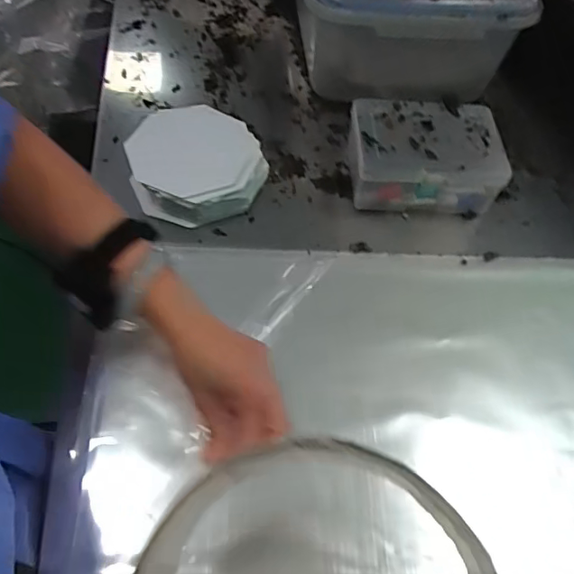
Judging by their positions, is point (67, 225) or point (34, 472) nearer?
point (67, 225)

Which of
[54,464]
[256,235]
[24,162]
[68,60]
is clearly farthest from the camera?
[68,60]

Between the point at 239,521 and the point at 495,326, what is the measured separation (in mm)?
324

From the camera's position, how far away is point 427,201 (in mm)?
648

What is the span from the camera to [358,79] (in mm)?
769

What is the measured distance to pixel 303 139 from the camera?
721mm

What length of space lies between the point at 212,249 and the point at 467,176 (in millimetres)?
309

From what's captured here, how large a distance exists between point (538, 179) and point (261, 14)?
0.51 m

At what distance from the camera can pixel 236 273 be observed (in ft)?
1.92

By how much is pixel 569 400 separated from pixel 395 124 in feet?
1.21

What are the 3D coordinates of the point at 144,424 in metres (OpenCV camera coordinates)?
(-0.131, 0.127, 0.483)

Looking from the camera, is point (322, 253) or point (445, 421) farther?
point (322, 253)

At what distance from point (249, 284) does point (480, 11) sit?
1.443ft

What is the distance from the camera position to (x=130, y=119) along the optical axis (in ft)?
2.34

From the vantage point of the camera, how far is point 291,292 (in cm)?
57.7

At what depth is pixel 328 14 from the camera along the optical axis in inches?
25.99

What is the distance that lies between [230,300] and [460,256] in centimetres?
27.6

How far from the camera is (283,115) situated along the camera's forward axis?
73.9cm

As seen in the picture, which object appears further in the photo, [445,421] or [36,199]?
[445,421]

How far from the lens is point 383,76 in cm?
75.1

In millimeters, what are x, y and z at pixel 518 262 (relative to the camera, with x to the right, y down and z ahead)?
(276, -30, 623)

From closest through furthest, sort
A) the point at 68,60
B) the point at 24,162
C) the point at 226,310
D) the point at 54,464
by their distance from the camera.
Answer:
the point at 24,162, the point at 54,464, the point at 226,310, the point at 68,60

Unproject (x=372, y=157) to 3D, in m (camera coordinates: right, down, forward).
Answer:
(0.100, -0.152, 0.614)
